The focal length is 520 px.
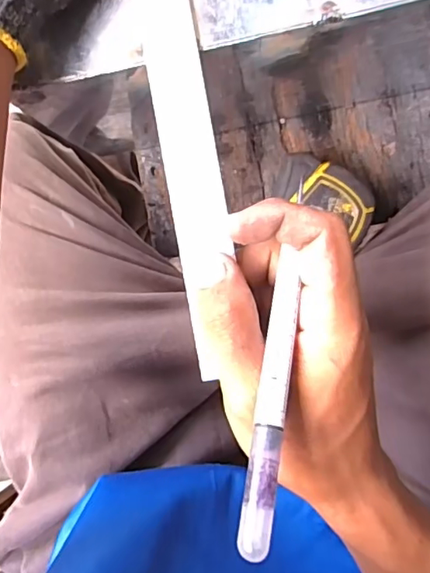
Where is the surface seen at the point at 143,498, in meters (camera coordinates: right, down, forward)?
(-0.043, 0.124, 0.317)

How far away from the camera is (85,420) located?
384 mm

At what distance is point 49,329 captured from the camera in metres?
0.362

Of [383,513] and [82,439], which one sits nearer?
[383,513]

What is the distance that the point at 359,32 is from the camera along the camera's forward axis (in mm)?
405

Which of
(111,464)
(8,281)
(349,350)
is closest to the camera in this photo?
(349,350)

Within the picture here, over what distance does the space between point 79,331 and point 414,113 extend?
0.305 meters

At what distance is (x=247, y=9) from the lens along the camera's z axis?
242 millimetres

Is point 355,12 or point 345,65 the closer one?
point 355,12

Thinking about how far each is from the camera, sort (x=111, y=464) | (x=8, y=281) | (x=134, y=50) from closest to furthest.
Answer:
(x=134, y=50)
(x=8, y=281)
(x=111, y=464)

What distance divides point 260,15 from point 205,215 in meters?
0.099

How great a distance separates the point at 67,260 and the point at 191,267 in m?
0.151

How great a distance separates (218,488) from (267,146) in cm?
26.0

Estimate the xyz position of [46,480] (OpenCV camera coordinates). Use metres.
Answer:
(-0.124, 0.140, 0.385)

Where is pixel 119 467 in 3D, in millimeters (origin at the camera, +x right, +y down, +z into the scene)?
(-72, 132, 392)

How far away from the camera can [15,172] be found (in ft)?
1.137

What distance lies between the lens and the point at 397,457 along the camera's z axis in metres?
0.392

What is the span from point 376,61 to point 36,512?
0.436 metres

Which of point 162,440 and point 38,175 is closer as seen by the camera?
point 38,175

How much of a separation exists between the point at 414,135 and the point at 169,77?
0.815 ft

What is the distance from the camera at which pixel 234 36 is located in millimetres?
244

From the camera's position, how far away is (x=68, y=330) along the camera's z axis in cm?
36.5

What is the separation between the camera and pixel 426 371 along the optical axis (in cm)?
37.7
